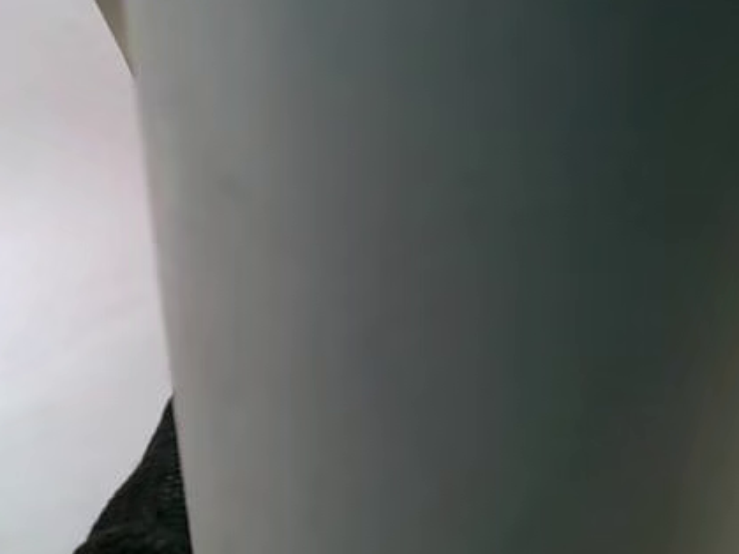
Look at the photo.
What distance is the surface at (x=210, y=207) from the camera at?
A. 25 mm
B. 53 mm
B

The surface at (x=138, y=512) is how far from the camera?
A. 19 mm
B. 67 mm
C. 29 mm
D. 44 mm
B

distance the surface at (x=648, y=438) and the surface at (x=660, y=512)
7 mm

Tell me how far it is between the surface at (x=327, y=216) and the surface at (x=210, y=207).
11 mm

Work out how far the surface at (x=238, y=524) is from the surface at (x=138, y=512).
14 mm

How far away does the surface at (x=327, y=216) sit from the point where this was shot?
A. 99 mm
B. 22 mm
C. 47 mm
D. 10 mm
C

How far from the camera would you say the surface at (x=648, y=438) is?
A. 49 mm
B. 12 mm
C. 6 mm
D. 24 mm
A

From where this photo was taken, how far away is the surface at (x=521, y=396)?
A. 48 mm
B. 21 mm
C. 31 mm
A

